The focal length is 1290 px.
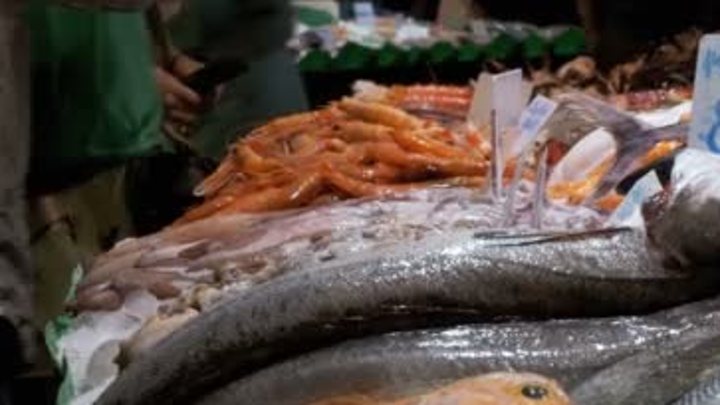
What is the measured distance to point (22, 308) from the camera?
296 centimetres

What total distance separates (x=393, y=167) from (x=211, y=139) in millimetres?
1991

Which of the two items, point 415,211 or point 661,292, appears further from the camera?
point 415,211

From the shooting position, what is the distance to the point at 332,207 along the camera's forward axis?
2824mm

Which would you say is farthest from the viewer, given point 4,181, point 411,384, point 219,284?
point 4,181

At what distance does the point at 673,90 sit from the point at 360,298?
9.53ft

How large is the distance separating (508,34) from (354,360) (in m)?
5.47

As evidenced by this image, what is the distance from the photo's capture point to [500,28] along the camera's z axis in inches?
275

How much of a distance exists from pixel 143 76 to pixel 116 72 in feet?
0.52

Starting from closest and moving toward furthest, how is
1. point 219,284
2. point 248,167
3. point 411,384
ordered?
1. point 411,384
2. point 219,284
3. point 248,167

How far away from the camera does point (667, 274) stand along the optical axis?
61.8 inches

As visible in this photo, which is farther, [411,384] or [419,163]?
[419,163]

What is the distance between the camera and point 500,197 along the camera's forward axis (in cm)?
248

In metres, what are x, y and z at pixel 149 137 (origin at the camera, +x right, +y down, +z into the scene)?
(-0.59, -0.18, 3.69)

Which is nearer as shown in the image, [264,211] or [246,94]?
[264,211]

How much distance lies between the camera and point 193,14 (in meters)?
5.00

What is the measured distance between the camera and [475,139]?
3.50 meters

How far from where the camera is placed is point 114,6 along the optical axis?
310 cm

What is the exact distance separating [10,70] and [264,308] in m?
1.55

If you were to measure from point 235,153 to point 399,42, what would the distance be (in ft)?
10.5

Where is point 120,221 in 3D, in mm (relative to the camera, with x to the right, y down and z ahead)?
(-762, 61, 4158)

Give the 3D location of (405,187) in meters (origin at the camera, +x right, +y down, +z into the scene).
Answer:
(0.11, -0.04, 3.16)

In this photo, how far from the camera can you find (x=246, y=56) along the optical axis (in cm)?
505
